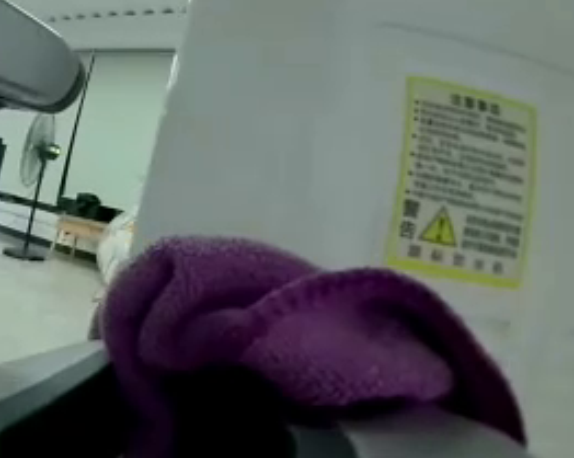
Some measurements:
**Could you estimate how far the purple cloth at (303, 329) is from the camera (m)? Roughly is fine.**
Around 0.08 m.

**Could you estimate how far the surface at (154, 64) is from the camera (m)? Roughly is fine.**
Around 3.41 m.

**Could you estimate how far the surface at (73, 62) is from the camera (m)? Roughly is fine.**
Around 0.09 m.

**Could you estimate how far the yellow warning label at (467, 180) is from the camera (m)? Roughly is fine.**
Around 0.13 m.

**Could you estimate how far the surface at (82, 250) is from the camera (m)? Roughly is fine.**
Around 3.08 m.

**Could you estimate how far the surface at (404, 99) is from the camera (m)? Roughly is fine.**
Around 0.13 m.

